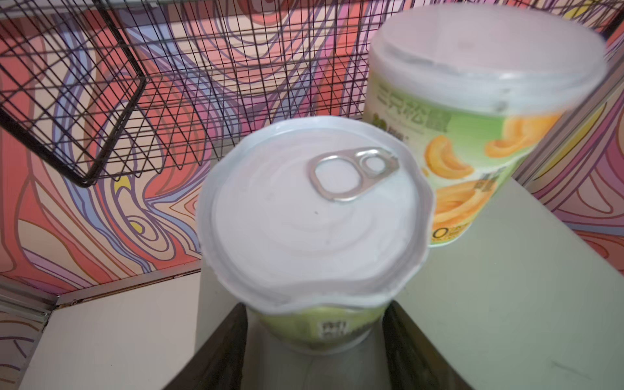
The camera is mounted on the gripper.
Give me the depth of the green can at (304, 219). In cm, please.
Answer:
Close to 7.1 centimeters.
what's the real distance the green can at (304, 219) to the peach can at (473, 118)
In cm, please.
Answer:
That's roughly 6.2 centimeters.
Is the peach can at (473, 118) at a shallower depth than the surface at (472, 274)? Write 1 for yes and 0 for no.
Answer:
1
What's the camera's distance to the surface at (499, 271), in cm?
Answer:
The camera is 11.4 centimeters from the surface at (499, 271).
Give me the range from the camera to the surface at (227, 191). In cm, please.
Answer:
Maybe 7.8 centimeters.
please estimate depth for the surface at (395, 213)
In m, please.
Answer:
Roughly 0.072 meters.
